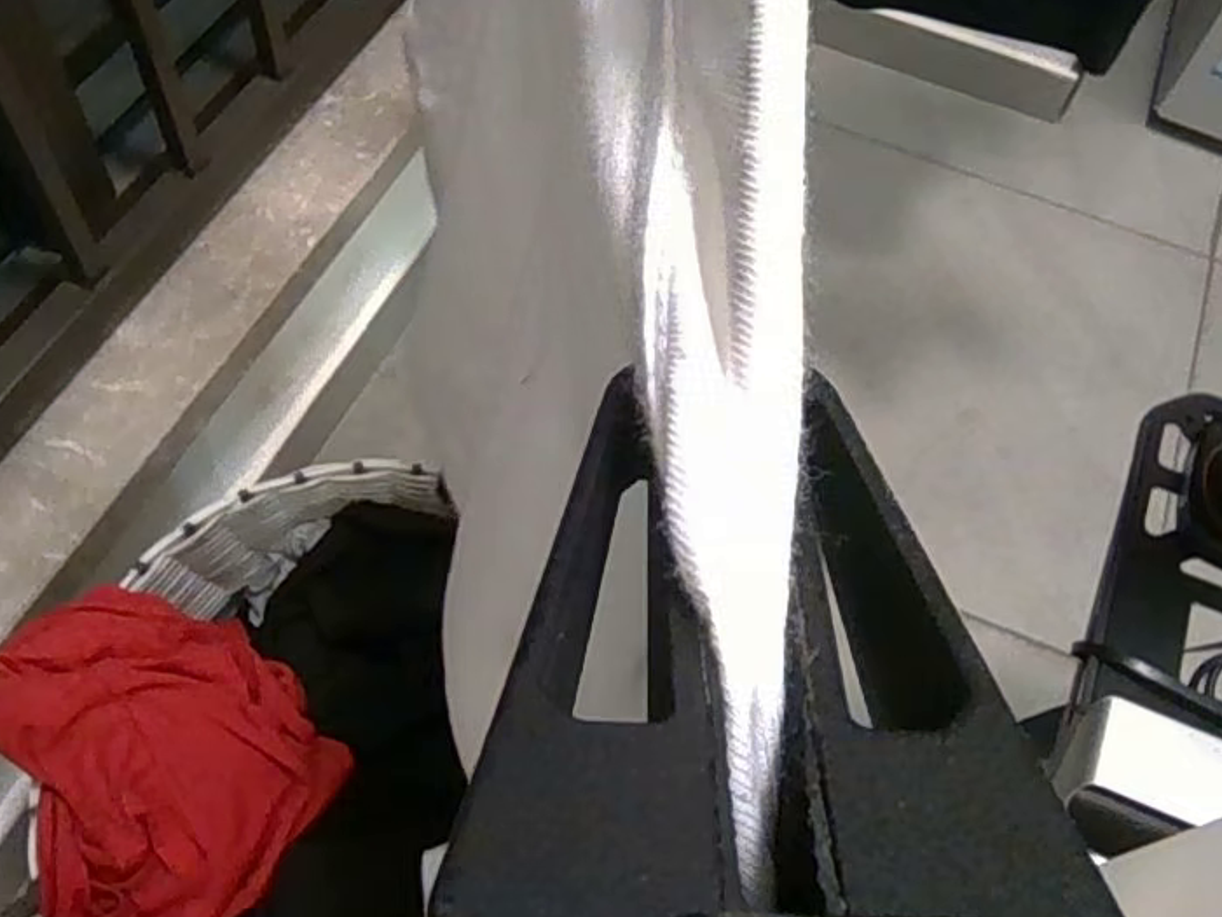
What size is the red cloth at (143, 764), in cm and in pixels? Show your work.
True size ≈ 21.6 cm
Edge pixels: (40, 618), (246, 908)
Size in pixels = √((246 − 40)² + (908 − 618)²) = 356 px
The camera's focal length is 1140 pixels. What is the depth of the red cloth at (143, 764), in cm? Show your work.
Depth = focal length × true size / size in pixels = 1140 × 21.6 / 356 = 69.2 cm
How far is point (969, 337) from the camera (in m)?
1.437
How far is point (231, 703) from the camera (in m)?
0.703
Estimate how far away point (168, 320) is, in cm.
94.7
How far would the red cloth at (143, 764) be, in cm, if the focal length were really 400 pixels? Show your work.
Depth = focal length × true size / size in pixels = 400 × 21.6 / 356 = 24.3 cm
